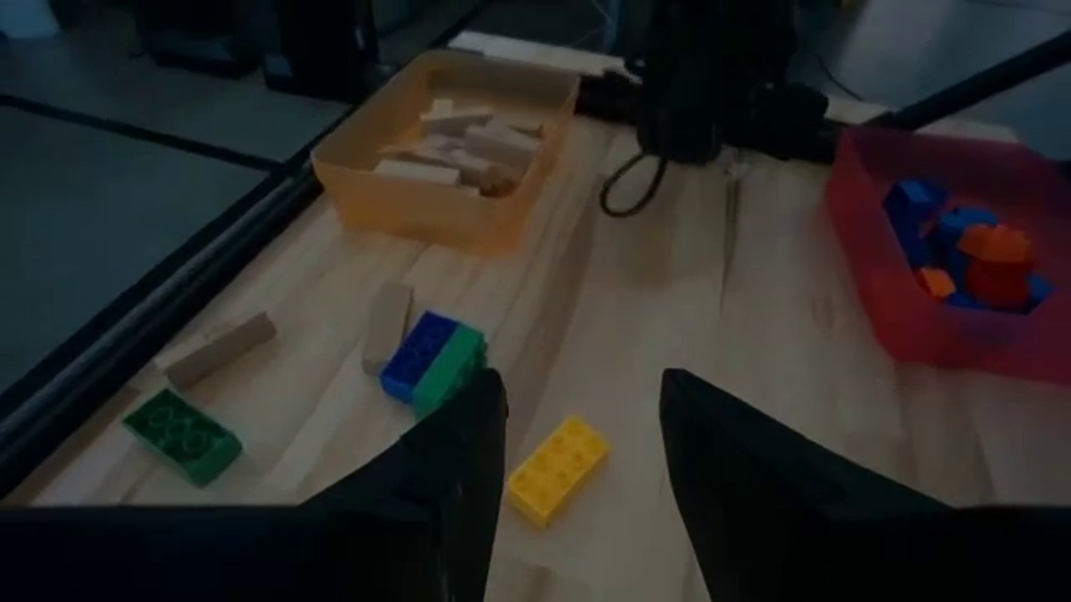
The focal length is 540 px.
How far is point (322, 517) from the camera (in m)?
0.035
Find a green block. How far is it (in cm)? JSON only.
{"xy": [179, 433], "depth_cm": 33.0}
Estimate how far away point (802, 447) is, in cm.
7.3
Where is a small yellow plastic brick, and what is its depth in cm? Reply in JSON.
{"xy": [556, 469], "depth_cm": 32.2}
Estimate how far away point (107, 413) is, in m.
0.354
